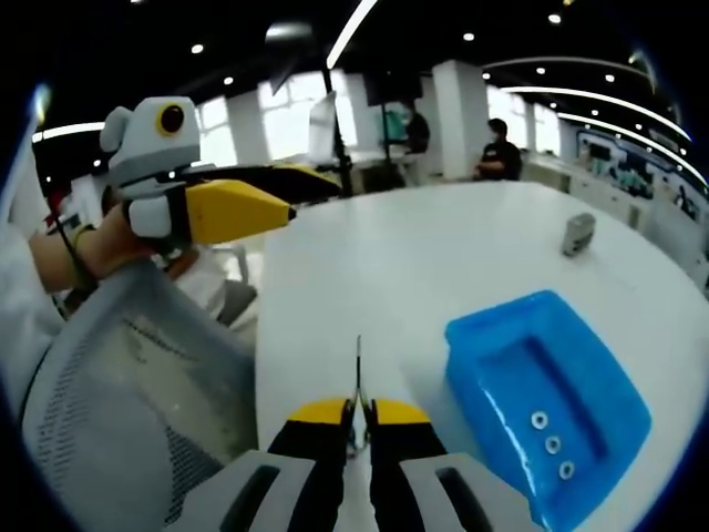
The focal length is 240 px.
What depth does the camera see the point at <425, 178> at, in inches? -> 88.4in
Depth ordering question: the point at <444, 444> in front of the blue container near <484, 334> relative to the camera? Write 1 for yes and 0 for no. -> 1
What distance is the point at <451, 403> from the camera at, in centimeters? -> 15.4cm
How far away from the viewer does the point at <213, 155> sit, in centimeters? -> 294.9cm
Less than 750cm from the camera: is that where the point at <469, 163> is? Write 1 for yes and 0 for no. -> 1
